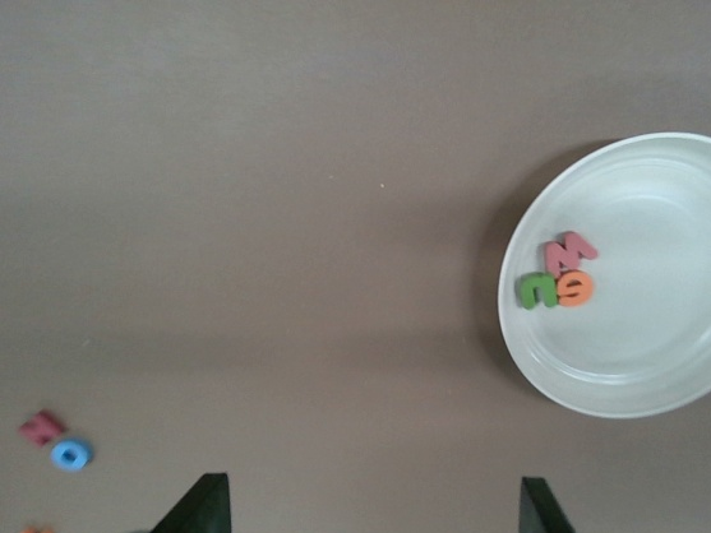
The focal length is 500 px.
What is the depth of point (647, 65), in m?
0.30
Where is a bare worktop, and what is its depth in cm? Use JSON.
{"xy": [255, 191], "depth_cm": 32.2}
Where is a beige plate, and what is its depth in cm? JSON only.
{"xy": [689, 370], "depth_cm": 36.5}
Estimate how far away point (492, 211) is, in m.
0.33
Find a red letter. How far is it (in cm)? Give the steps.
Pixel: (41, 426)
Edge pixels: (32, 417), (52, 440)
Span in pixels = √((52 − 32)² + (440 − 417)²) = 30 px
Actual span ≈ 2.2 cm
Depth = focal length × actual span / span in pixels = 500 × 2.2 / 30 = 36.7 cm
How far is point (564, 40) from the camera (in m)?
0.30
